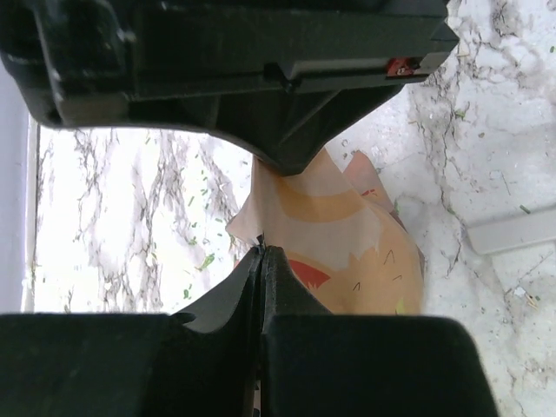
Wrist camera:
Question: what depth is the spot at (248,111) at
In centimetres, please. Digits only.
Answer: 11.5

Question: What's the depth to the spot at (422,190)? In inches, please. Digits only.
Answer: 10.3

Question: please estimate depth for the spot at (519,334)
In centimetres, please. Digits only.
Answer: 23.1

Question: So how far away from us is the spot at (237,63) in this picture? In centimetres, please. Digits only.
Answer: 6.9

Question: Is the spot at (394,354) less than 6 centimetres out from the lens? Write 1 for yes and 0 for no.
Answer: 1

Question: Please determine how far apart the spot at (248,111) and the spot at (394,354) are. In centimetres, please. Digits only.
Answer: 9.9

